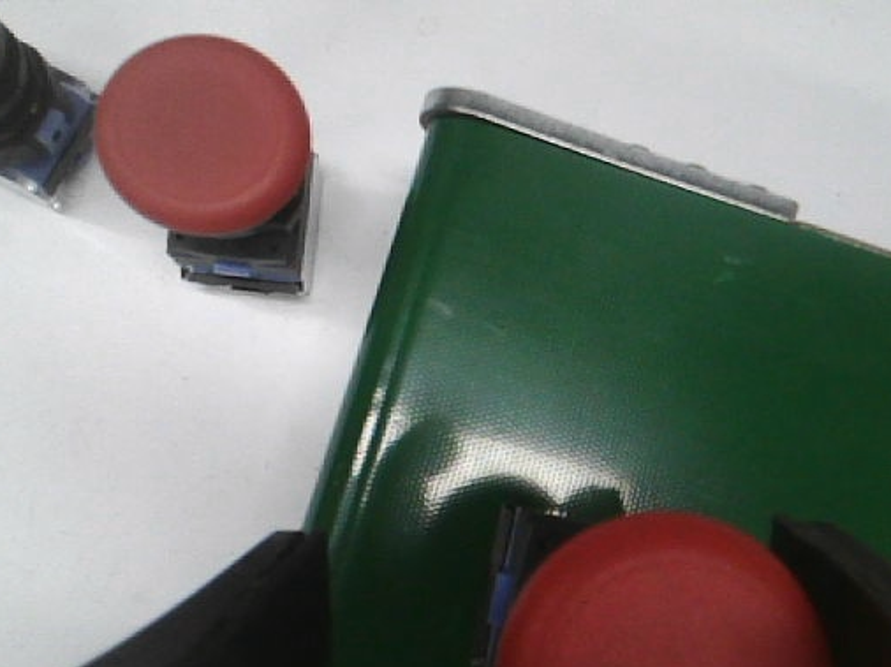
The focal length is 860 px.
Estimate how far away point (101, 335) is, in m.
0.226
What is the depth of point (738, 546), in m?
0.100
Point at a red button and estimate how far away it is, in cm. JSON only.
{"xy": [201, 132], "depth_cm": 16.1}
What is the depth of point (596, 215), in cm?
17.7
